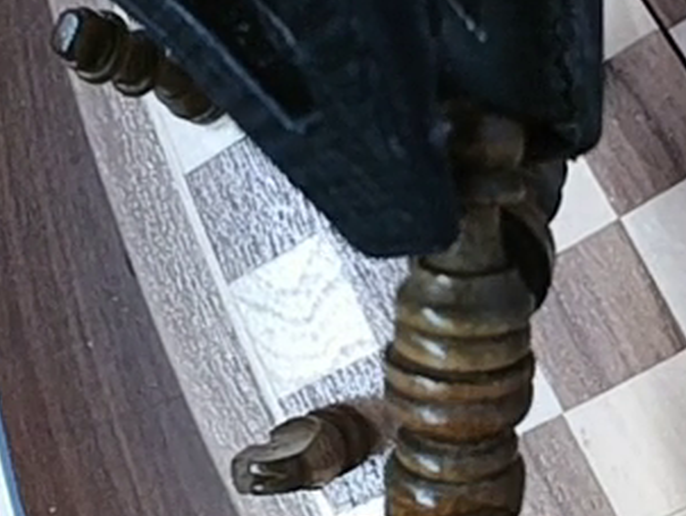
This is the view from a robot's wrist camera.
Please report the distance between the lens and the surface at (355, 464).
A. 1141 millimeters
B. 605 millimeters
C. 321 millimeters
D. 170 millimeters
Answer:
D
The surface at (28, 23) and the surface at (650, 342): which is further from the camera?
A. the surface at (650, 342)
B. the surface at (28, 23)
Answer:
B
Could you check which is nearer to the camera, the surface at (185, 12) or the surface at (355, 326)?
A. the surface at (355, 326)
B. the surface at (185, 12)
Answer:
B
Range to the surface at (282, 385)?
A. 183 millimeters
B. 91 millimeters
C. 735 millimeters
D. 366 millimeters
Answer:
A
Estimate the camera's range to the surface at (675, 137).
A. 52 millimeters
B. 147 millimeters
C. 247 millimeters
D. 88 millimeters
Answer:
B
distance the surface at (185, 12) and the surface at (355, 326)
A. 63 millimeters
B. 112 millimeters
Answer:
B
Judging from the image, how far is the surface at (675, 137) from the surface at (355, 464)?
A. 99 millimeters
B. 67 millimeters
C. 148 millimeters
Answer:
A
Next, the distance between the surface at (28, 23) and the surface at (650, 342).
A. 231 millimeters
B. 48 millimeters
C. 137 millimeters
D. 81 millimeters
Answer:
A
